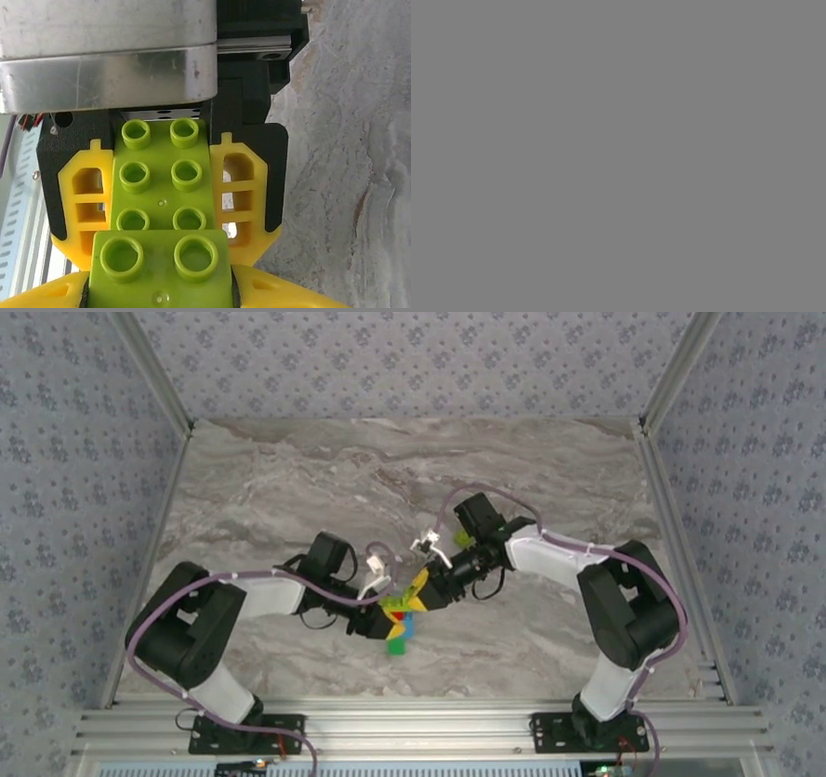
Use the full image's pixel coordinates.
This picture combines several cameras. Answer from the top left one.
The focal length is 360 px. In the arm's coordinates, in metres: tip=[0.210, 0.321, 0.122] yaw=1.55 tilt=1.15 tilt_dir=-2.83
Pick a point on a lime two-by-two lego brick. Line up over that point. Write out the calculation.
Lime two-by-two lego brick: at (158, 302)
Spot straight below the gripper: (158, 290)
Offset right in the image ≈ 0.009 m
Offset up in the image ≈ -0.007 m
Image right, in the arm's axes = (cos(yaw), sin(yaw)) = (cos(1.55), sin(1.55)) = (0.021, 1.000)
Image up, in the arm's axes = (-sin(yaw), cos(yaw)) = (-1.000, 0.021)
Move = offset right * image right + offset up * image up = 0.009 * (0.021, 1.000) + (-0.007) * (-1.000, 0.021) = (0.007, 0.009) m
Target = tip + move = (0.210, 0.321) + (0.007, 0.009) = (0.217, 0.330) m
Distance to move = sqrt(0.007^2 + 0.009^2) = 0.011 m
Lined up before moving (within 0.02 m)? 0.011 < 0.02, so yes
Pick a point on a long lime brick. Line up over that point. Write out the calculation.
Long lime brick: at (155, 175)
Spot straight below the gripper: (158, 290)
Offset right in the image ≈ 0.000 m
Offset up in the image ≈ 0.034 m
Image right, in the arm's axes = (cos(yaw), sin(yaw)) = (cos(1.55), sin(1.55)) = (0.021, 1.000)
Image up, in the arm's axes = (-sin(yaw), cos(yaw)) = (-1.000, 0.021)
Move = offset right * image right + offset up * image up = 0.000 * (0.021, 1.000) + 0.034 * (-1.000, 0.021) = (-0.034, 0.001) m
Target = tip + move = (0.210, 0.321) + (-0.034, 0.001) = (0.176, 0.322) m
Distance to move = sqrt((-0.034)^2 + 0.001^2) = 0.034 m
Lined up before moving (within 0.02 m)? 0.034 >= 0.02, so no
